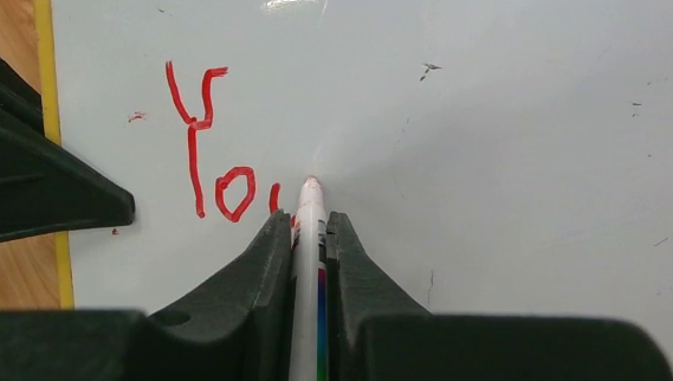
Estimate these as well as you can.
The distance between the lens and the point at x=606, y=294 is 8in.
The distance between the lens and the point at x=28, y=142 is 7in.
The distance between the lens and the point at x=20, y=232 is 8in.
